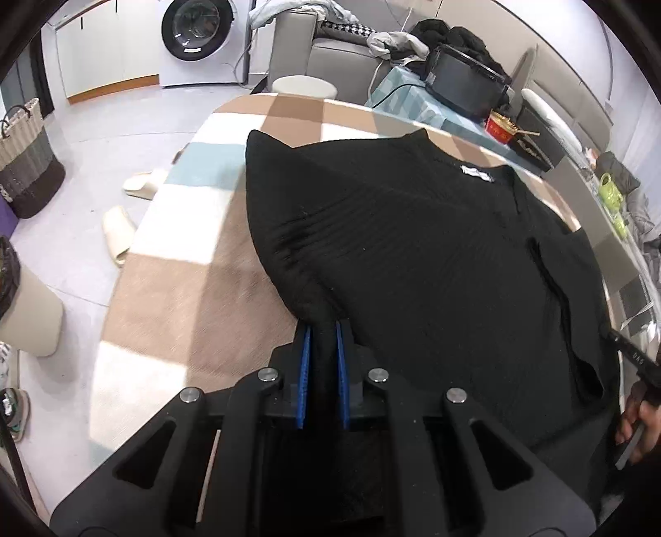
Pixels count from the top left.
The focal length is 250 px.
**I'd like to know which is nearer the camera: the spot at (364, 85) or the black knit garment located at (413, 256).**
the black knit garment located at (413, 256)

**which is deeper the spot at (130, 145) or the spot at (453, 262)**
the spot at (130, 145)

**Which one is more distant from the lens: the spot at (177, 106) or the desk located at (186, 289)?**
the spot at (177, 106)

